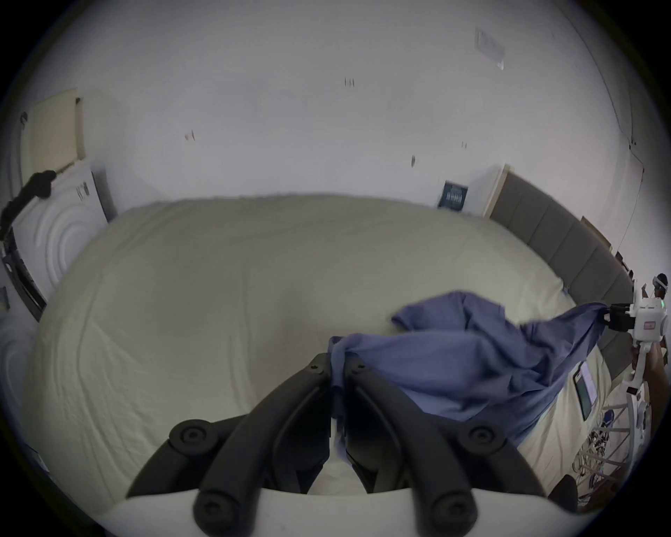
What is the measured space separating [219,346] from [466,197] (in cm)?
125.5

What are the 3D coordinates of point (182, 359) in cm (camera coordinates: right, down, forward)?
(-24.6, 14.5, 23.6)

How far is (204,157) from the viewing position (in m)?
0.629

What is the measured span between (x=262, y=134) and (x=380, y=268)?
2.216 ft

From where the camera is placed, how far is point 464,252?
561 mm

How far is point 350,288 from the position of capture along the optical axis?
0.398m

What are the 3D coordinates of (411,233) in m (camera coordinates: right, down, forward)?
(0.245, -0.116, 0.605)

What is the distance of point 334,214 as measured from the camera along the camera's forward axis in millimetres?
636

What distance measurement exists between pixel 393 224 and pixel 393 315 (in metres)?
0.371

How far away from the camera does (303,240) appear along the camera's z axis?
1.646 ft

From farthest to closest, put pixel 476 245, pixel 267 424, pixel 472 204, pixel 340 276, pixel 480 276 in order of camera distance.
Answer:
pixel 472 204 → pixel 476 245 → pixel 480 276 → pixel 340 276 → pixel 267 424

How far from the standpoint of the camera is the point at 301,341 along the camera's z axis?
30.1 cm

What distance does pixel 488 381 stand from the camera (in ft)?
0.650

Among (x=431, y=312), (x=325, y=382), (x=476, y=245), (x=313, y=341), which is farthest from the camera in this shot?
(x=476, y=245)

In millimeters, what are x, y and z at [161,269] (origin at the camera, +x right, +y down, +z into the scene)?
(-421, 1, 361)

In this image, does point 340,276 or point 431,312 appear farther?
point 340,276

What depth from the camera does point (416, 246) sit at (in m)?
0.546

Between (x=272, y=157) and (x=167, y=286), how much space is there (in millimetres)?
621

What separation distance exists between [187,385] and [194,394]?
0.019 metres

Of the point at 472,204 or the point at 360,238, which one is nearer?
the point at 360,238

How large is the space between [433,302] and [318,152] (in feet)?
2.282

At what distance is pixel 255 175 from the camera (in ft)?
2.396

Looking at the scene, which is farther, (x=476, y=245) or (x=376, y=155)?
(x=376, y=155)
